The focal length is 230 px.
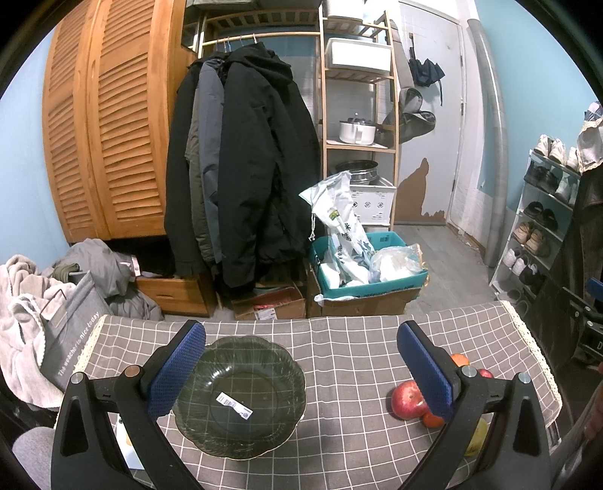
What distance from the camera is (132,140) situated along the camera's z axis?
54.6cm

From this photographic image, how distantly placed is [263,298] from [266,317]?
10.8 cm

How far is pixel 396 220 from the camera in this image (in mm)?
1805

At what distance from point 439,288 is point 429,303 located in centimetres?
17.0

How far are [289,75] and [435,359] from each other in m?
0.87

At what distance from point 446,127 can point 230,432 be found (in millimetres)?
2127

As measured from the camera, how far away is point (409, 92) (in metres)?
0.71

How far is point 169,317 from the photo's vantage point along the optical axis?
937 mm

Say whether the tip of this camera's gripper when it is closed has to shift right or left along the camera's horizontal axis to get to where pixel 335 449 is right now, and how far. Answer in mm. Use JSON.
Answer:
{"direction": "right", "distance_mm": 55}

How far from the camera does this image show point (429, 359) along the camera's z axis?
2.85 inches

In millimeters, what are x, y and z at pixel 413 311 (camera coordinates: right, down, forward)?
(550, 275, 1006)

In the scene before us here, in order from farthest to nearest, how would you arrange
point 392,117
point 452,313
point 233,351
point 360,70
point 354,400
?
1. point 392,117
2. point 360,70
3. point 452,313
4. point 233,351
5. point 354,400

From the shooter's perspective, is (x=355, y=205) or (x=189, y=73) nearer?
(x=189, y=73)

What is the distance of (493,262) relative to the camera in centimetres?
122.8

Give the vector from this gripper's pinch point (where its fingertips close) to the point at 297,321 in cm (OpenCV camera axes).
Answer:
(-0.4, 11.2, 36.5)

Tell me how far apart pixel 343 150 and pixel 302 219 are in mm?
570

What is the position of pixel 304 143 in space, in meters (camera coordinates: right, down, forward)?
(0.015, -0.373, 0.716)

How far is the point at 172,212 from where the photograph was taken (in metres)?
0.63

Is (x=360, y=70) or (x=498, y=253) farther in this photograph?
(x=498, y=253)

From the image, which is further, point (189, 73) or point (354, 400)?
point (189, 73)

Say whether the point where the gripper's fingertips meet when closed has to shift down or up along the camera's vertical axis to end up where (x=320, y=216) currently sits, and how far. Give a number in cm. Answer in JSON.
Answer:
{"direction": "up", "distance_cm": 13.8}

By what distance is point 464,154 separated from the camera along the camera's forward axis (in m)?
1.42

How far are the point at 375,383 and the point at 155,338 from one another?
19.17 inches

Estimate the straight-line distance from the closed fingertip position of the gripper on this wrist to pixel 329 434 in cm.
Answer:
28.9

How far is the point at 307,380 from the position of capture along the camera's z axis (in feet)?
1.22

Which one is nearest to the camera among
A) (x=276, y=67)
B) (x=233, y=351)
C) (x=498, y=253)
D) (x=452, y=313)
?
(x=233, y=351)

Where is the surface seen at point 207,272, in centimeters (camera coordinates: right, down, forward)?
(-38.7, 7.7, 91.8)
